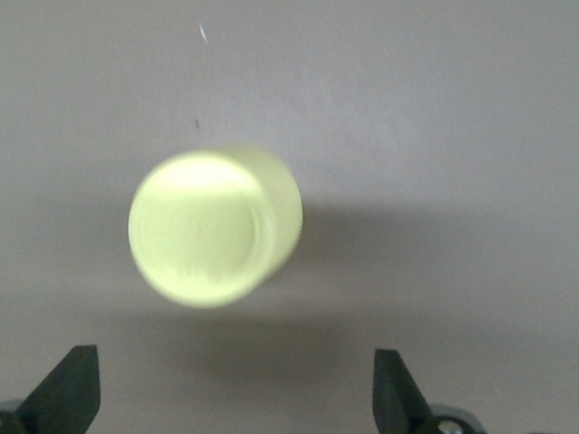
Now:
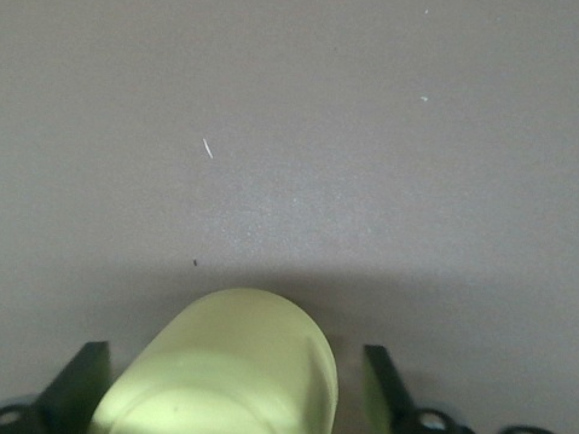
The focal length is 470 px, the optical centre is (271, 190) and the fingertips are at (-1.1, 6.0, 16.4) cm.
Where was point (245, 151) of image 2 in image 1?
[235, 36]
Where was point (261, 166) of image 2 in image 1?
[248, 47]
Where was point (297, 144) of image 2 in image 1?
[277, 29]
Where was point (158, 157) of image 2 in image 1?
[164, 42]
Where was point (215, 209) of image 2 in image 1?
[212, 83]
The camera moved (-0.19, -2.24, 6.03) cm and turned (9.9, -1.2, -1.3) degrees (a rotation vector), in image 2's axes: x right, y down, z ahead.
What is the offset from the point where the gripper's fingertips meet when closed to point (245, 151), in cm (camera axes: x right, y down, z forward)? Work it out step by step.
In image 1: (235, 36)
Lens distortion: small
Corrected for the turn = (235, 36) rotated by (-9.9, 1.2, 1.3) degrees = (249, 121)
Disparity in y = 121 - 151 = -30 px
Pixels from centre = 121 - 190 = -69 px
Depth = (focal length * move down - pixels from centre * move ahead) / disparity = (470 * (-2.24) - (-69) * 6.03) / (-30) = (-1052.8 - (-416.07)) / (-30) = -636.73 / (-30) = 21.2 cm
Right of the camera = (x - centre x) * depth / focal length = (245 - 271) * 21.2 / 470 = -1.2 cm
Down from the camera = (y - centre y) * depth / focal length = (151 - 190) * 21.2 / 470 = -1.8 cm
Offset = (right, down, depth) - fingertips = (-1.2, -1.8, 21.2) - (-1.1, 6.0, 16.4) = (-0.1, -7.8, 4.8) cm
Is that point where the fingertips would close? no
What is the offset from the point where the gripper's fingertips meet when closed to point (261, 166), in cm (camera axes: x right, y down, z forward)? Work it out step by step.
In image 1: (248, 47)
Lens distortion: small
Corrected for the turn = (248, 47) rotated by (-9.9, 1.2, 1.3) degrees = (261, 132)
Disparity in y = 132 - 166 = -34 px
Pixels from centre = 132 - 190 = -58 px
Depth = (focal length * move down - pixels from centre * move ahead) / disparity = (470 * (-2.24) - (-58) * 6.03) / (-34) = (-1052.8 - (-349.74)) / (-34) = -703.06 / (-34) = 20.7 cm
Right of the camera = (x - centre x) * depth / focal length = (261 - 271) * 20.7 / 470 = -0.4 cm
Down from the camera = (y - centre y) * depth / focal length = (166 - 190) * 20.7 / 470 = -1.1 cm
Offset = (right, down, depth) - fingertips = (-0.4, -1.1, 20.7) - (-1.1, 6.0, 16.4) = (0.7, -7.1, 4.3) cm
Is that point where the fingertips would close? no
